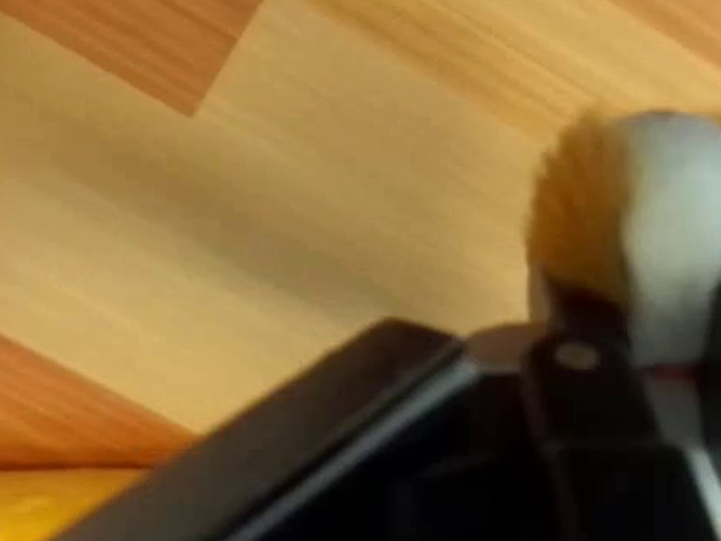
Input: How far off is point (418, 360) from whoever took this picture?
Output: 0.126 m
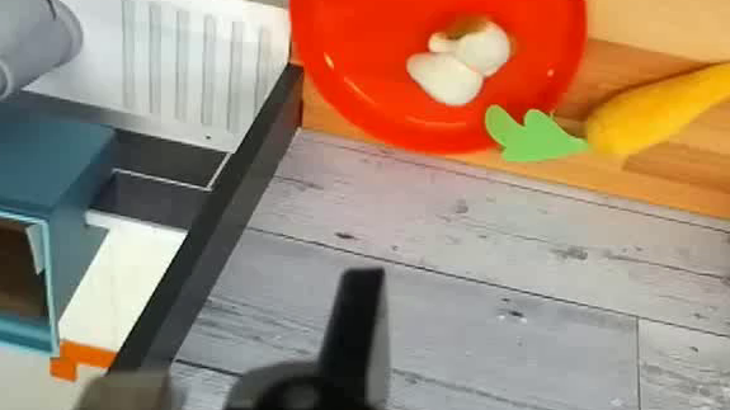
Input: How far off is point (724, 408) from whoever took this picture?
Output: 0.475 m
